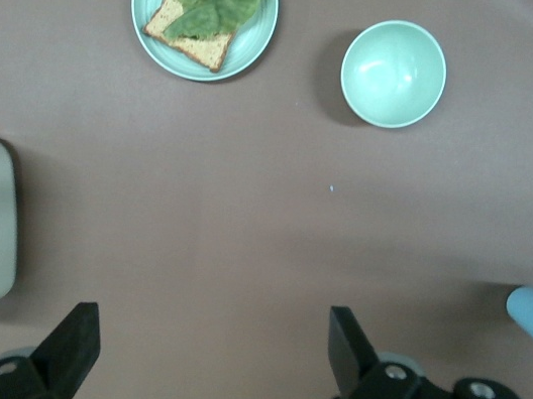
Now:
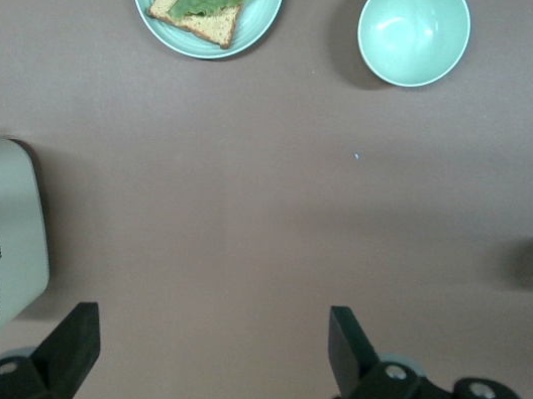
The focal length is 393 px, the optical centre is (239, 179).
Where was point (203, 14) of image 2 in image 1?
[196, 38]
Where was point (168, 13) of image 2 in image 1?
[162, 33]
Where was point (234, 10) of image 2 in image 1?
[227, 37]
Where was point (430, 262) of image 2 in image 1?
[394, 298]
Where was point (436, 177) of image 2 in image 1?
[406, 216]
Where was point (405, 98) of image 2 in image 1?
[382, 137]
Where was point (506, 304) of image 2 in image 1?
[464, 347]
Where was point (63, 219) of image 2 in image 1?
[36, 221]
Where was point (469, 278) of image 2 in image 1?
[431, 318]
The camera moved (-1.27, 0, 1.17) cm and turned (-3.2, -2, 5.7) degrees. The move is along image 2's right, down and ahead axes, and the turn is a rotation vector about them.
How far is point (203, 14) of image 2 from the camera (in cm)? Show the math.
Same point in image 1: (196, 38)
Lens distortion: small
Without the rotation = (196, 38) rotated by (3.2, 2, -5.7) degrees = (194, 18)
Parallax in x = 194 - 203 = -9 px, too small to triangulate
Estimated depth ~ 50.5 cm
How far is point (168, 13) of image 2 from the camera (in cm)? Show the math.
Same point in image 1: (162, 33)
Lens distortion: small
Without the rotation = (162, 33) rotated by (3.2, 2, -5.7) degrees = (159, 17)
Parallax in x = 159 - 168 = -9 px, too small to triangulate
Estimated depth ~ 50.7 cm
